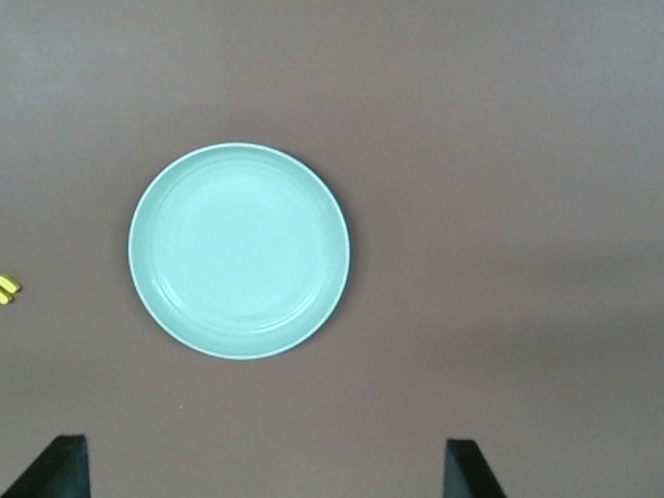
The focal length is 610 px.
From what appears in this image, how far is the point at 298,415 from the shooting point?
601 millimetres

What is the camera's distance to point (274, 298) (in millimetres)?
572

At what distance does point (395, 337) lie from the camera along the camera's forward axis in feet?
1.921

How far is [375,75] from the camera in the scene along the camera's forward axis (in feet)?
1.764

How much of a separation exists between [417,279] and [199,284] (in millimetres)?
205

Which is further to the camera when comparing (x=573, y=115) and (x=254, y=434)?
(x=254, y=434)

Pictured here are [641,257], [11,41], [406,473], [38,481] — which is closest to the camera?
[38,481]

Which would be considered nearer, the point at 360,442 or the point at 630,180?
the point at 630,180

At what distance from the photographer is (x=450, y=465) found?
0.142m

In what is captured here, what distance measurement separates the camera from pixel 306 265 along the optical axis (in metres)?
0.565

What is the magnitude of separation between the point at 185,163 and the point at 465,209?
257 millimetres

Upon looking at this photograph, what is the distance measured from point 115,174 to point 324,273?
8.46 inches

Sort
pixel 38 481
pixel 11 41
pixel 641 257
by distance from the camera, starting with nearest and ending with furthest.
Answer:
1. pixel 38 481
2. pixel 11 41
3. pixel 641 257

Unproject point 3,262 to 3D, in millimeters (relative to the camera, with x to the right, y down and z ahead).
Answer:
(-315, 13, 570)

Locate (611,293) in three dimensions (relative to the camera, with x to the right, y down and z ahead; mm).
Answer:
(263, 42, 578)

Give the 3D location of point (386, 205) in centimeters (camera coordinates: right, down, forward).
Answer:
(4.9, -4.0, 56.1)

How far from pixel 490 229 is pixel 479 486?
46.1cm

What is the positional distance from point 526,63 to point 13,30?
461mm

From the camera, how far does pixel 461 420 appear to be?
1.977 feet

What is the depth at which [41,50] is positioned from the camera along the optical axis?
531 mm

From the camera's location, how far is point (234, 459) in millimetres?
611

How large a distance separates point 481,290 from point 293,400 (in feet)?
0.690

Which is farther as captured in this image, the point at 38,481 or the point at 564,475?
the point at 564,475
